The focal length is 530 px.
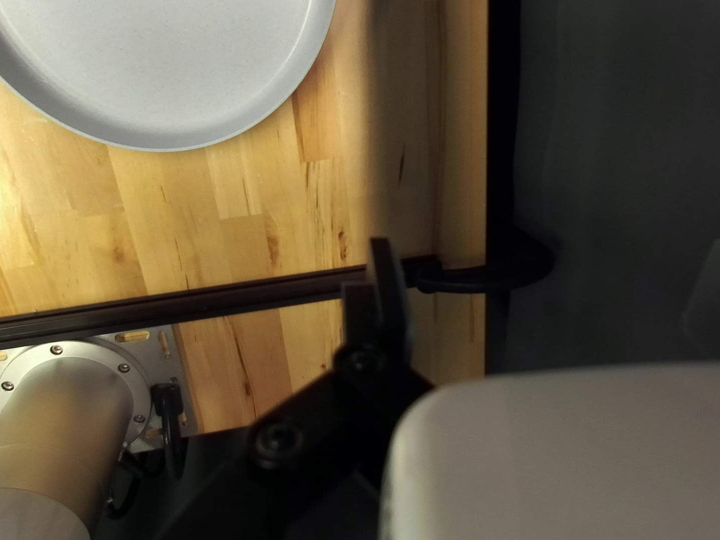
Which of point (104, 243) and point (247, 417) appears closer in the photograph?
point (104, 243)

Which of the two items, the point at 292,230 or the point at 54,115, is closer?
the point at 54,115

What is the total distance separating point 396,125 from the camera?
1.365 ft

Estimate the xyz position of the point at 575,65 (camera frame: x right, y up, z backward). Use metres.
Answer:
(0.171, 0.163, -0.433)

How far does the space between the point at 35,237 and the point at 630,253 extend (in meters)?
0.46

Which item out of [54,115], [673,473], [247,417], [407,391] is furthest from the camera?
[247,417]

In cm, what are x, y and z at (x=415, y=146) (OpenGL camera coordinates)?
(4.4, 9.9, -42.5)

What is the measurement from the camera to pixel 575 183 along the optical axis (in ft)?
1.50

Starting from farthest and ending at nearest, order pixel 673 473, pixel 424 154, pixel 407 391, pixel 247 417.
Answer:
pixel 247 417
pixel 424 154
pixel 407 391
pixel 673 473

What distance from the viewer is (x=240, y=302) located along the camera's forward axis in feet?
1.42

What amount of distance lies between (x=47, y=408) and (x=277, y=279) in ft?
0.64

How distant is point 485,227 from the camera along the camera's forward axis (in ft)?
1.48

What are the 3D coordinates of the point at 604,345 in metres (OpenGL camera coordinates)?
(0.207, -0.064, -0.464)

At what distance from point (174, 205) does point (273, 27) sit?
0.15 meters

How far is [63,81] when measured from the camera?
356mm

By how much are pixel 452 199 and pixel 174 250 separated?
0.761 ft

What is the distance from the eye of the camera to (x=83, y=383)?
15.70 inches

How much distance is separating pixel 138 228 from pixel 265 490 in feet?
1.21

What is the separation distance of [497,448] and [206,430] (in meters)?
0.48

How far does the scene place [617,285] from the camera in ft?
1.42

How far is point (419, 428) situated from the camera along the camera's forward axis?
0.242 feet

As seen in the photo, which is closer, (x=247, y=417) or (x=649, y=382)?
(x=649, y=382)

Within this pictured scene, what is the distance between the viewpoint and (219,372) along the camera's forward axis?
0.47m
